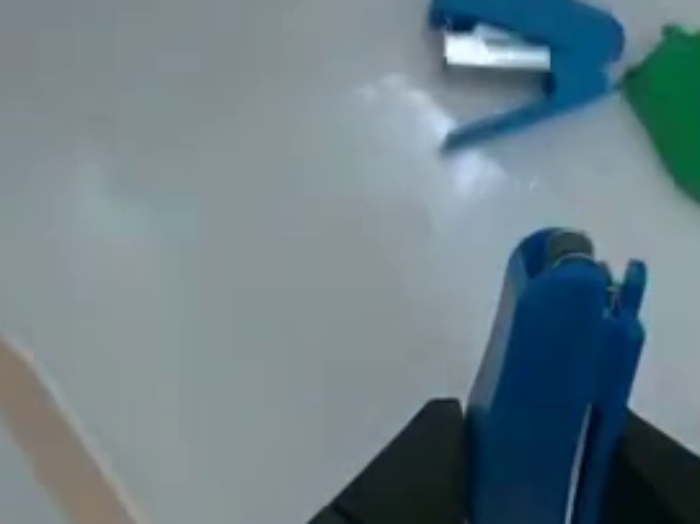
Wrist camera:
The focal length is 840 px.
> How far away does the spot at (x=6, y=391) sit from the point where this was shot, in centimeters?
18.6 cm.
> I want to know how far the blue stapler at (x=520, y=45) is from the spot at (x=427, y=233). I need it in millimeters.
43 mm.
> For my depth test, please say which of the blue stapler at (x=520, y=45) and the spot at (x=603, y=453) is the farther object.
The blue stapler at (x=520, y=45).
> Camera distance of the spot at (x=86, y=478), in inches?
7.3 in.
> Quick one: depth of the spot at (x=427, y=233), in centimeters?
18.1 cm.
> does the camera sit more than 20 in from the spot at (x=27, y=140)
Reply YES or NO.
NO.
